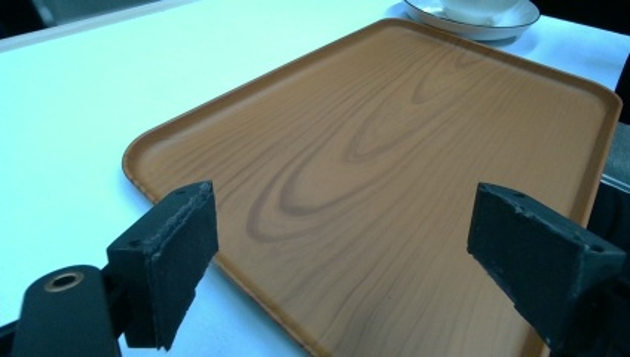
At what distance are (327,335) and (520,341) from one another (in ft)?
0.320

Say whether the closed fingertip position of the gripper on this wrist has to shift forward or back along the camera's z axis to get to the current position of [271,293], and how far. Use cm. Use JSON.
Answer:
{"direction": "forward", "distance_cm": 5.9}

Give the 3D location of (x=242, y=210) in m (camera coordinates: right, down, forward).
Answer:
(-0.047, 0.020, 0.208)

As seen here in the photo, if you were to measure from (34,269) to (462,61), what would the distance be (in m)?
0.413

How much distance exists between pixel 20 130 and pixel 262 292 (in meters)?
0.241

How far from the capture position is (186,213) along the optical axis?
0.261ft

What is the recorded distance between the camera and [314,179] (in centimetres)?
23.0

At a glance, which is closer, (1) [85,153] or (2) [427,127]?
(1) [85,153]

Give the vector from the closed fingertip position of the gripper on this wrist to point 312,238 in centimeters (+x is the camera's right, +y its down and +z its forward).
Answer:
(-1.1, 2.9, 8.3)

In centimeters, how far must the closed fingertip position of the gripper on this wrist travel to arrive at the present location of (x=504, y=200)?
5.0

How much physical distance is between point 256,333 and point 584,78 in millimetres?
390

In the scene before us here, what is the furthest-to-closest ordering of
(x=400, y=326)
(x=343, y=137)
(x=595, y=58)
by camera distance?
(x=595, y=58) > (x=343, y=137) > (x=400, y=326)

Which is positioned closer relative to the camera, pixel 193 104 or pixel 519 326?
pixel 519 326

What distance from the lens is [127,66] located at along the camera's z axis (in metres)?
0.326

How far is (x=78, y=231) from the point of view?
0.634 ft

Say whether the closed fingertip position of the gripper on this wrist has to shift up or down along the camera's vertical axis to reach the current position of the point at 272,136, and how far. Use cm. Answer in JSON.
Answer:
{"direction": "up", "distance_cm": 4.2}

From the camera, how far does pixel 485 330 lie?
16.4cm

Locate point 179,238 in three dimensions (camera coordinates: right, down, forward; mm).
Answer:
(-31, 14, 74)

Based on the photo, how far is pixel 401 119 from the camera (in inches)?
11.15

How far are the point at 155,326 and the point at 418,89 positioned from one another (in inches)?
12.13

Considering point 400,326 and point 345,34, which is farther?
point 345,34

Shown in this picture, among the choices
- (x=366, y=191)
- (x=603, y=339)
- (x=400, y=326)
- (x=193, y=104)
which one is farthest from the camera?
(x=193, y=104)

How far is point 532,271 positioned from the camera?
7.7cm

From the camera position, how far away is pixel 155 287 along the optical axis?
6.4cm

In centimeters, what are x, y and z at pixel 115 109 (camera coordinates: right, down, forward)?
(-17.2, -6.0, 27.6)

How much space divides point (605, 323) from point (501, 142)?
0.768ft

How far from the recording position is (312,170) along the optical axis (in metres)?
0.236
